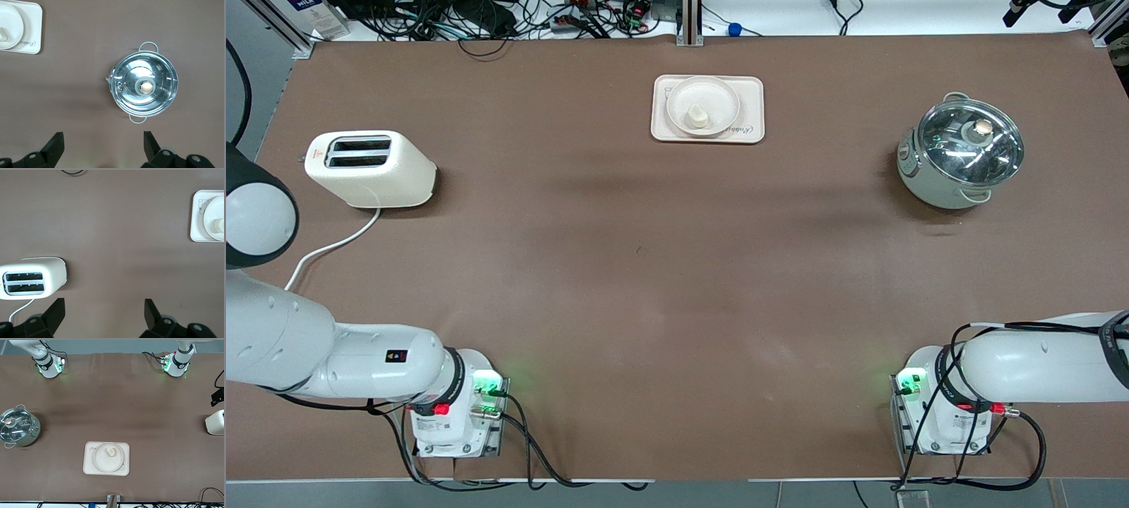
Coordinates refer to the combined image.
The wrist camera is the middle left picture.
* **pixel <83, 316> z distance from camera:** 65 cm
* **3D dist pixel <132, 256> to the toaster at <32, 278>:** 42 cm
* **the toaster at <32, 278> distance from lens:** 51 cm
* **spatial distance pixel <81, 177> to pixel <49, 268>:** 40 cm
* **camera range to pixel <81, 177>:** 57 cm
